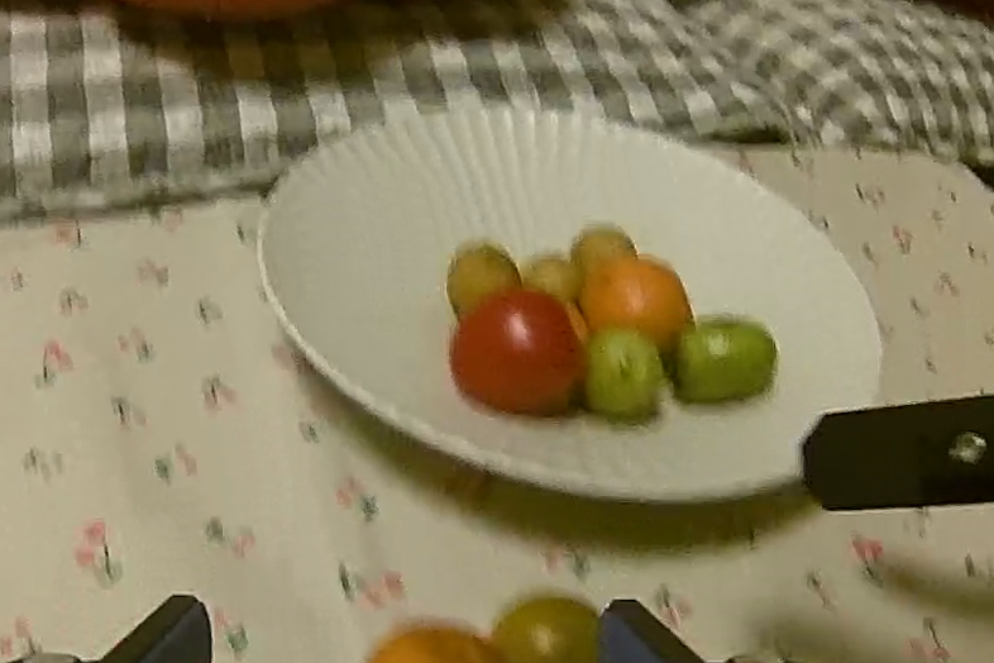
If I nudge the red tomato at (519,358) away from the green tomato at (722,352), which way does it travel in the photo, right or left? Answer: left
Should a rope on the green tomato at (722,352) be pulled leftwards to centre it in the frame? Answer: yes
